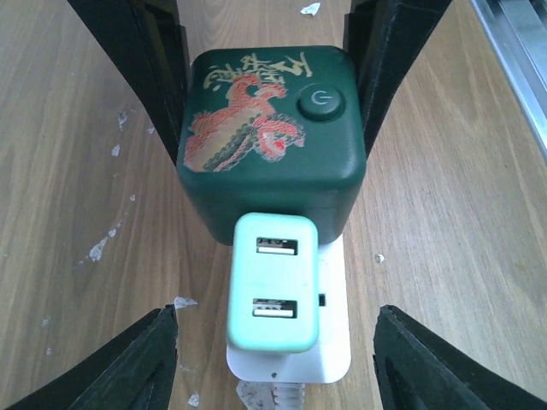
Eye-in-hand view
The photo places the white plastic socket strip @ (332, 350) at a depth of 128 mm.
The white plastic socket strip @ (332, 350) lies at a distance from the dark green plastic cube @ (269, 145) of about 83 mm.
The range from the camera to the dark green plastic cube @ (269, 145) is 98 mm.
